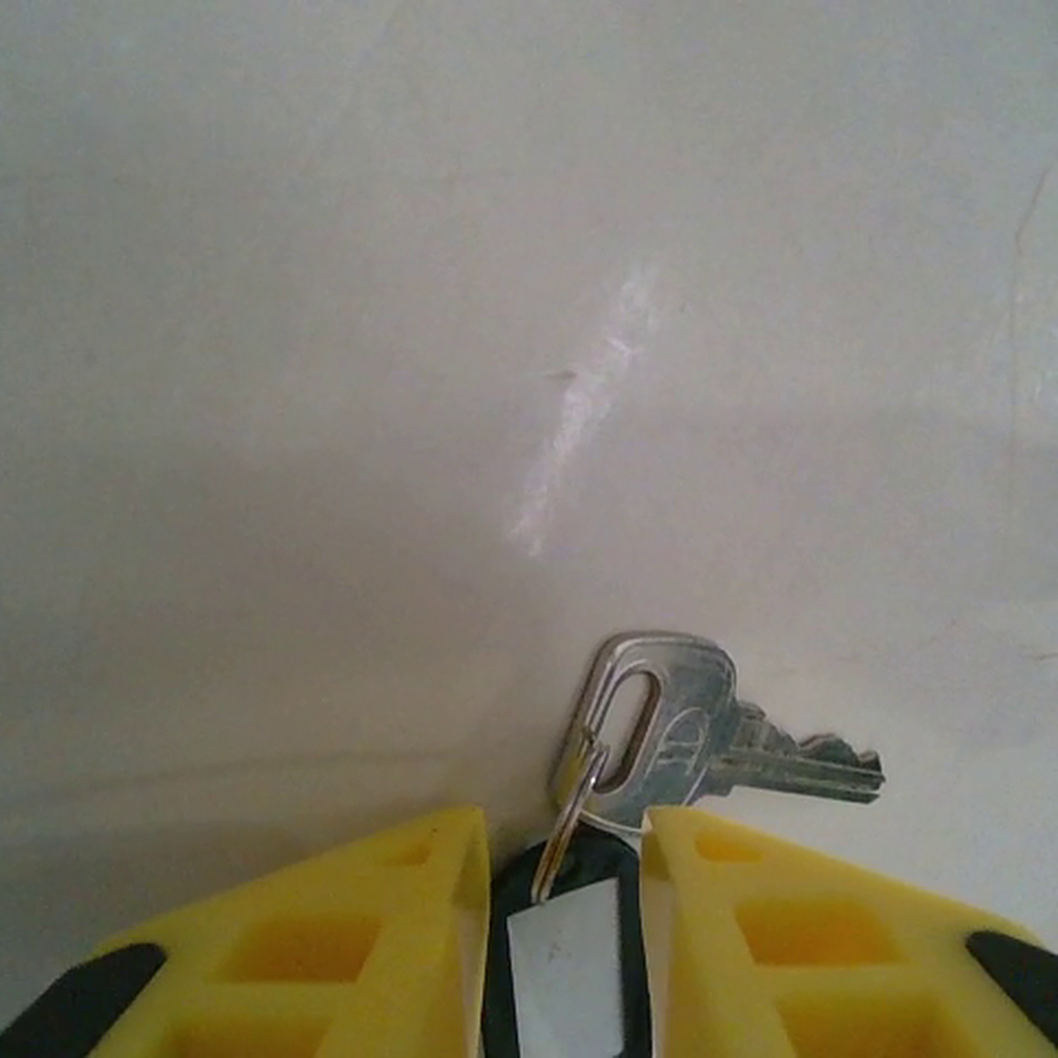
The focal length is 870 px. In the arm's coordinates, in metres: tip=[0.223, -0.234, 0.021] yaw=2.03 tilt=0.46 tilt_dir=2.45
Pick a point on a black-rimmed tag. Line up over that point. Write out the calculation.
Black-rimmed tag: pixel (598, 858)
Going straight down, the gripper lands at: (542, 817)
Offset right in the picture ≈ 0.007 m
Offset up in the picture ≈ -0.007 m
Picture right, in the arm's axes = (cos(yaw), sin(yaw)) = (cos(2.03), sin(2.03)) = (-0.443, 0.896)
Picture up, in the arm's axes = (-sin(yaw), cos(yaw)) = (-0.896, -0.443)
Move = offset right × picture right + offset up × picture up = 0.007 × (-0.443, 0.896) + (-0.007) × (-0.896, -0.443) = (0.003, 0.009) m
New position = tip + move = (0.223, -0.234) + (0.003, 0.009) = (0.226, -0.225) m
Distance to move = √(0.003² + 0.009²) = 0.009 m
Lined up before moving (within 0.02 m)? 0.009 < 0.02, so yes
